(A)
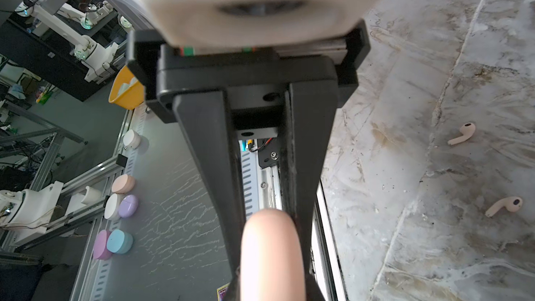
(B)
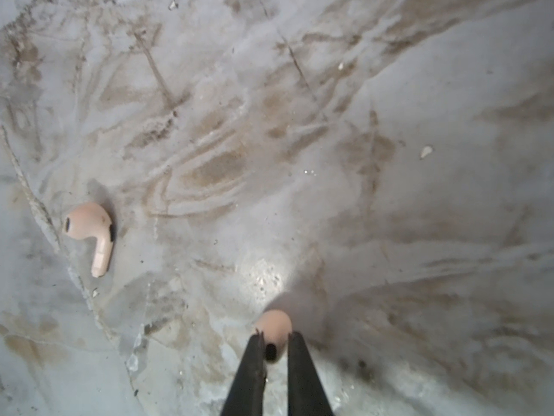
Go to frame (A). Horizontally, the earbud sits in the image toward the right.
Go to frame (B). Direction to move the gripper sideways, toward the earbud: left.
